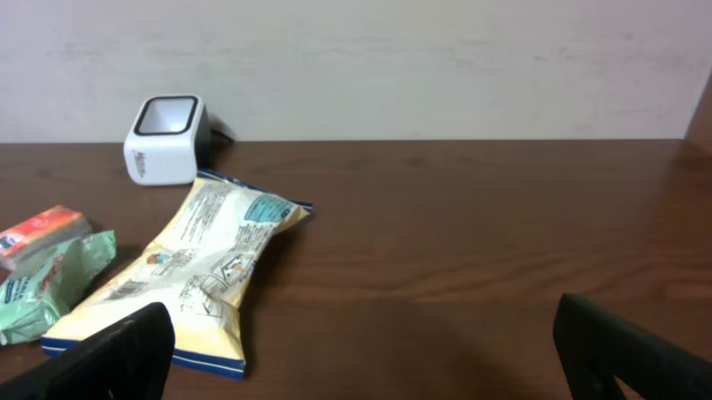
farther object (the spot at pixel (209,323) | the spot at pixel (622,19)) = spot at pixel (622,19)
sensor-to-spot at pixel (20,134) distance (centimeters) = 60.4
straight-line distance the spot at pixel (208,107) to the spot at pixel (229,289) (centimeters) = 39.7
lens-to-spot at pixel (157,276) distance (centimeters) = 29.1
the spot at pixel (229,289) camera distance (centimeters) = 27.4
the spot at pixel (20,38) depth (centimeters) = 52.6
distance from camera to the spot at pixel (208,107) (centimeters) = 58.2
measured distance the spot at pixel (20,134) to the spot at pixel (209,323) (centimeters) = 60.1
